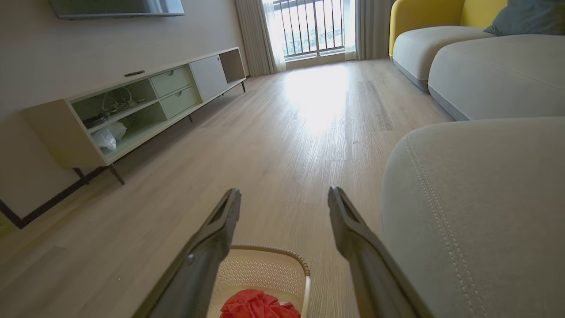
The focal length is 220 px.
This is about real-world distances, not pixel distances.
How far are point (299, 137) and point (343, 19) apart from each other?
2541 millimetres

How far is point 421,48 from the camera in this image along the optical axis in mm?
1426

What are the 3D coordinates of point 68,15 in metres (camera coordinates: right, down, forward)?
(-1.167, -0.789, 1.122)

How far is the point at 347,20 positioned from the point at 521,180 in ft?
10.97

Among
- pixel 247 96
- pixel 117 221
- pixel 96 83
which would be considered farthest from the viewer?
pixel 247 96

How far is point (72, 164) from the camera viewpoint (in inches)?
44.58

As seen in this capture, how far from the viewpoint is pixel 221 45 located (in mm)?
2701

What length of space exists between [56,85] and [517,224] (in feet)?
5.91

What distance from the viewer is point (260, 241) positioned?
0.70 metres

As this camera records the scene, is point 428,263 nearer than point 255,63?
Yes

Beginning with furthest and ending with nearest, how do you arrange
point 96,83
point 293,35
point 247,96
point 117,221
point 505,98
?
point 293,35, point 247,96, point 96,83, point 117,221, point 505,98

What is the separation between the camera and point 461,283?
0.20 meters

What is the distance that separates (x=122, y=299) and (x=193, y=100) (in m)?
1.42

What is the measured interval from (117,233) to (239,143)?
767 mm

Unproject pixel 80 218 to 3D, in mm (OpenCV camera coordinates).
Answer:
(-967, 281, 1020)

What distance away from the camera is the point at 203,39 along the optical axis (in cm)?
238.1

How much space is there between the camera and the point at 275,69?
10.880 ft

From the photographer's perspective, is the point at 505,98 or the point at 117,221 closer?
the point at 505,98

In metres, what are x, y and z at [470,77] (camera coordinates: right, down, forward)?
(0.778, -0.340, 0.883)

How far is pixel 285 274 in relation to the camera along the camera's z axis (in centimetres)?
46.9

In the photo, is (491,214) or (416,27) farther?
(416,27)

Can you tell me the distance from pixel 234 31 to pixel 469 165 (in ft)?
11.03

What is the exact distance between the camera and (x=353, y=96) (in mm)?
1731
